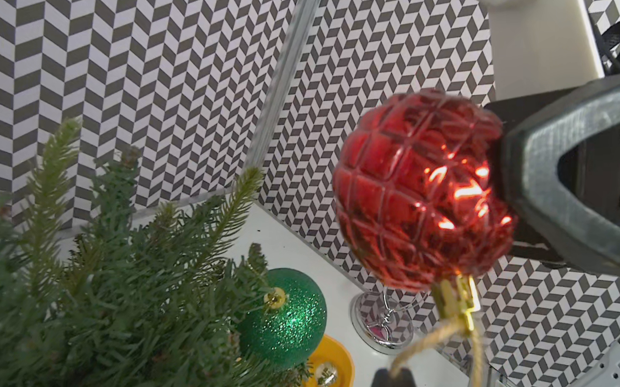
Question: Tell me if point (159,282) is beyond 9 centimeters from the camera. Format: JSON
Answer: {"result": true}

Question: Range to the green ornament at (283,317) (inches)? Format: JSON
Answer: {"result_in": 7.6}

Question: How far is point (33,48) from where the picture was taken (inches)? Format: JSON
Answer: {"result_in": 18.0}

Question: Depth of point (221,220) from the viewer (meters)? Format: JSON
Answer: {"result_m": 0.209}

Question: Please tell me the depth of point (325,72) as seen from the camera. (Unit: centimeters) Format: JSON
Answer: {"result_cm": 77.6}

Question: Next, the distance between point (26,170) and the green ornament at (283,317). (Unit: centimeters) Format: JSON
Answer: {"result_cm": 50.1}

